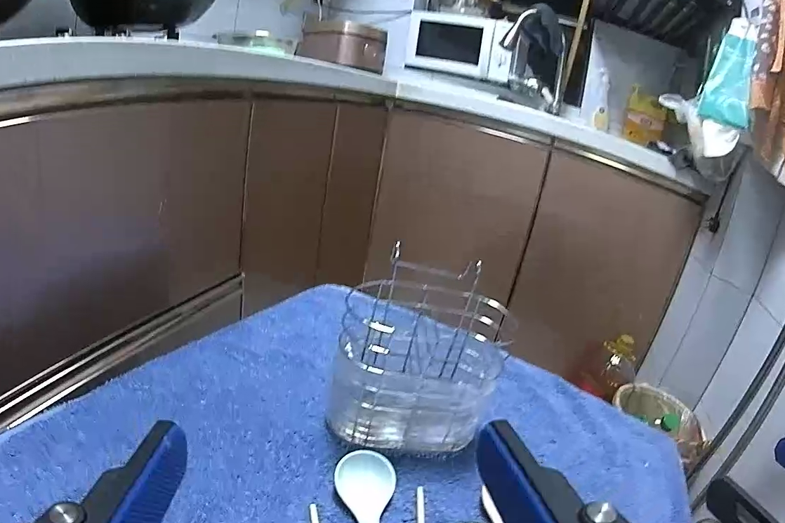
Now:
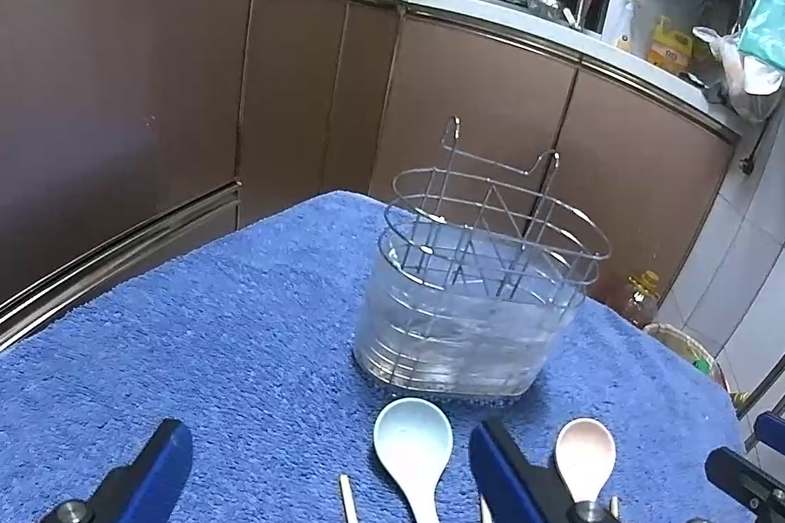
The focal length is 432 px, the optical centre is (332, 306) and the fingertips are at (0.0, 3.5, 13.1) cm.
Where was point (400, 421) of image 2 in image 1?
[354, 468]
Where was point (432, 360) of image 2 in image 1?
[381, 423]
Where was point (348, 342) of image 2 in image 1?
[323, 411]
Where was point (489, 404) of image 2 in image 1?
[433, 457]
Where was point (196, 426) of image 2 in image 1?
[206, 467]
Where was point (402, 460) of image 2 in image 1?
[356, 496]
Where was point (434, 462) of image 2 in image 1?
[381, 498]
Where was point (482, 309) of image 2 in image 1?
[415, 385]
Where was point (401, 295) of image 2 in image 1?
[354, 376]
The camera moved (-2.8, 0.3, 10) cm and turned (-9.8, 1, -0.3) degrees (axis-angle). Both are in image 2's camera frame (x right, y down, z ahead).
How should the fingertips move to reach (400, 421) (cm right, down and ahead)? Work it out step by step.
Same point in image 1: (354, 468)
Lens distortion: small
With the camera's turn undone = (354, 468) rotated by (9.8, -1, 0.3) degrees = (345, 388)
Shift in x = 345 − 400 = -55 px
Pixels from centre = 345 − 332 = 13 px
Depth = (focal length × move right − pixels from centre × move ahead) ÷ shift = (432 × (-2.8) − 13 × 10) ÷ (-55) = (-1209.6 − 130) ÷ (-55) = -1339.6 ÷ (-55) = 24.4 cm
Right of the camera ≈ 3.9 cm
Down from the camera ≈ 6.8 cm
Offset = (right, down, depth) − fingertips = (3.9, 6.8, 24.4) − (0.0, 3.5, 13.1) = (3.9, 3.3, 11.3) cm
Is that point where the fingertips would close? no
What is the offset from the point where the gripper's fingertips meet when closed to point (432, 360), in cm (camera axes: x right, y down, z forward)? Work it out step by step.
Same point in image 1: (381, 423)
Lens distortion: small
With the camera's turn undone = (381, 423) rotated by (9.8, -1, 0.3) degrees = (372, 347)
Shift in x = 372 − 432 = -60 px
Pixels from centre = 372 − 332 = 40 px
Depth = (focal length × move right − pixels from centre × move ahead) ÷ shift = (432 × (-2.8) − 40 × 10) ÷ (-60) = (-1209.6 − 400) ÷ (-60) = -1609.6 ÷ (-60) = 26.8 cm
Right of the camera = (x − centre x) × depth ÷ focal length = (432 − 332) × 26.8 ÷ 432 = 6.2 cm
Down from the camera = (y − centre y) × depth ÷ focal length = (360 − 306) × 26.8 ÷ 432 = 3.4 cm
Offset = (right, down, depth) − fingertips = (6.2, 3.4, 26.8) − (0.0, 3.5, 13.1) = (6.2, -0.1, 13.7) cm
Is that point where the fingertips would close? no
